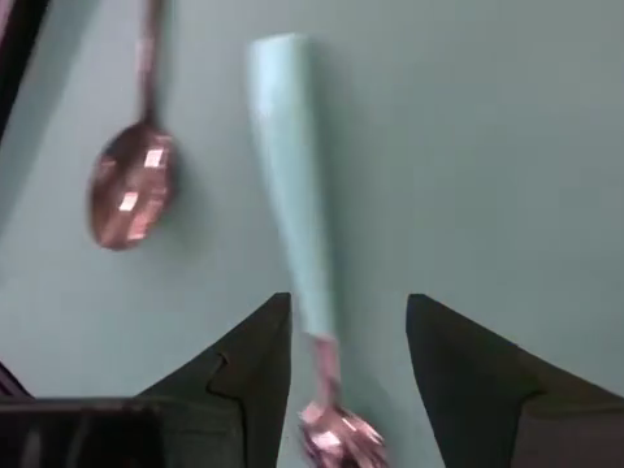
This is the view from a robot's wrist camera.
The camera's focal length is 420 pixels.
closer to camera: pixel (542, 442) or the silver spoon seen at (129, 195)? Pixel (542, 442), by the look of it.
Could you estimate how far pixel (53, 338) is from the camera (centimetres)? Estimated at 28.7cm.
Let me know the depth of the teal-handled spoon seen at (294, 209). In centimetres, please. Close to 17.7cm.
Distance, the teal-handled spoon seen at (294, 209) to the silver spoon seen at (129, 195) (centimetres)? About 8.5cm, straight-line.
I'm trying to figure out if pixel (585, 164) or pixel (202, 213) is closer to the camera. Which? Closer: pixel (585, 164)
